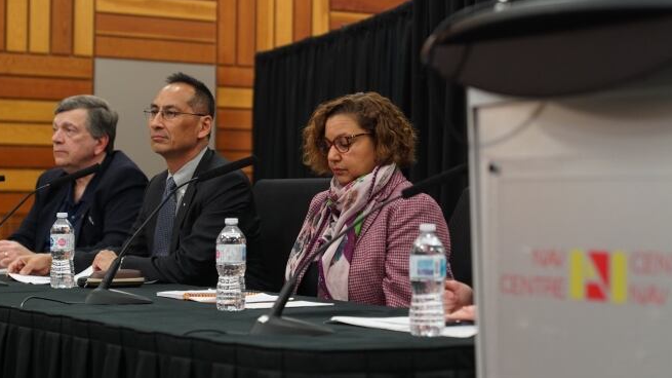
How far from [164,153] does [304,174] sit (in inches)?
117

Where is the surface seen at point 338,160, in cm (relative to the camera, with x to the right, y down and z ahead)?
(1, -9, 306)

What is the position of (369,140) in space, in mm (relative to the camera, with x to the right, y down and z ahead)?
(104, -150, 3065)

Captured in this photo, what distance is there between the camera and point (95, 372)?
1.98 meters

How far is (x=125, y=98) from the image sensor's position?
23.0 ft

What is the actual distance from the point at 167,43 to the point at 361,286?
469 cm

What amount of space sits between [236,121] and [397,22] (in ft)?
7.55

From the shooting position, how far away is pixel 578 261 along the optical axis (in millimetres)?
1097

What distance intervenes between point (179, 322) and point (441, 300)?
0.54m

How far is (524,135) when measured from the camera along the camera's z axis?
1.16 m

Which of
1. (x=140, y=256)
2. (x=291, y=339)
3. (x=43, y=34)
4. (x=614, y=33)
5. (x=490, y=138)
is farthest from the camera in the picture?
(x=43, y=34)

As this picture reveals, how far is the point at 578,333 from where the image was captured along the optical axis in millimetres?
1109

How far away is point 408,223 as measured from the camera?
9.31 feet

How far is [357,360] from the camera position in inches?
60.3

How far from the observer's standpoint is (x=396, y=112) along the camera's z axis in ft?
10.2

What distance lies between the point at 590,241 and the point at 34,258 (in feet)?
8.85

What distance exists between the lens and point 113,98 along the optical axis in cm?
697

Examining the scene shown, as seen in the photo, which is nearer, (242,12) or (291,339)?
(291,339)

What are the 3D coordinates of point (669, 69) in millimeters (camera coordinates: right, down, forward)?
(344, -123, 1025)

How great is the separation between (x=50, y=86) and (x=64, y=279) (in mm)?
4117

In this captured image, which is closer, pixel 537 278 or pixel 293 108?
pixel 537 278

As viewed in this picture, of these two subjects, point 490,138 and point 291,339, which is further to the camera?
point 291,339

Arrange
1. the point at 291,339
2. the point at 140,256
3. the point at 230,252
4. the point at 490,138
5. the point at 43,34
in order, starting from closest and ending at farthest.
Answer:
the point at 490,138 → the point at 291,339 → the point at 230,252 → the point at 140,256 → the point at 43,34
